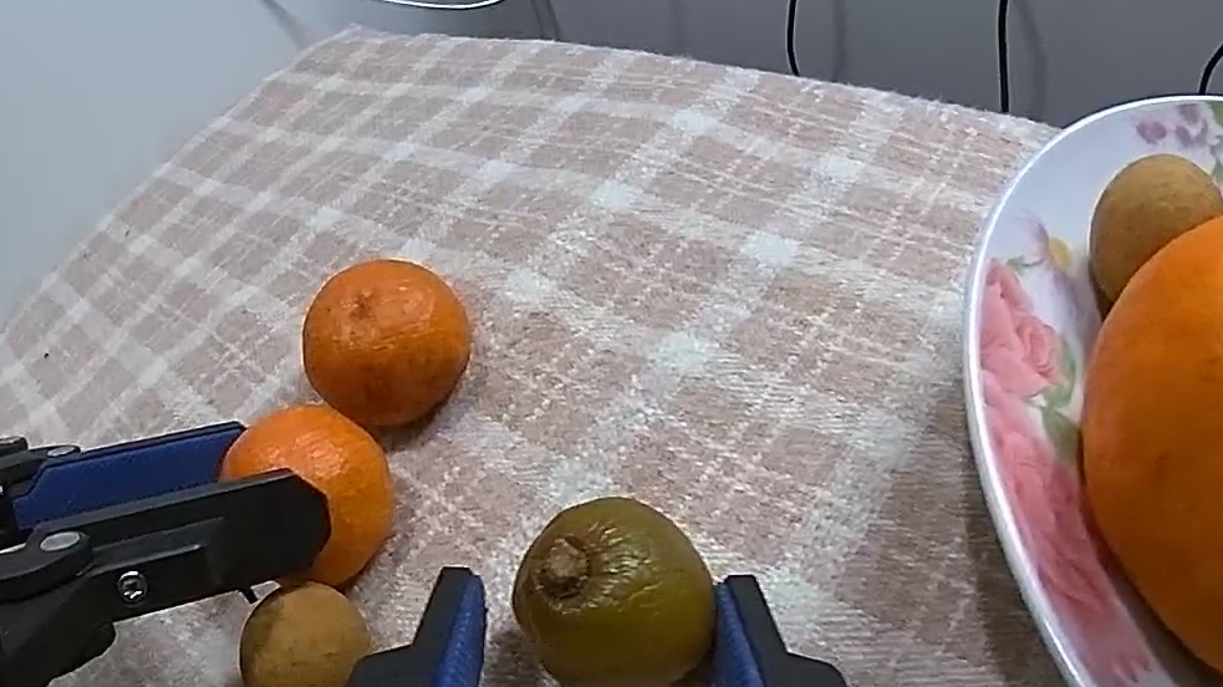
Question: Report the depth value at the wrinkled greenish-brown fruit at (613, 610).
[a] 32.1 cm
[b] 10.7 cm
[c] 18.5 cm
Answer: b

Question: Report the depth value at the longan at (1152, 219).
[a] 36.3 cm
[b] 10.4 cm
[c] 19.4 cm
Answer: b

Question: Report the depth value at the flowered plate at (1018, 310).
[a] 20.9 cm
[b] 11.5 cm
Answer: b

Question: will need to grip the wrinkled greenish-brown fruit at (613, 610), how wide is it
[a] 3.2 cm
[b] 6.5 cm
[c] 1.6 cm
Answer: a

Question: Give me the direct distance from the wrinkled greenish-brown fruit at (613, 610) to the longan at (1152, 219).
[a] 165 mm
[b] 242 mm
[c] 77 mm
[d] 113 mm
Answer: d

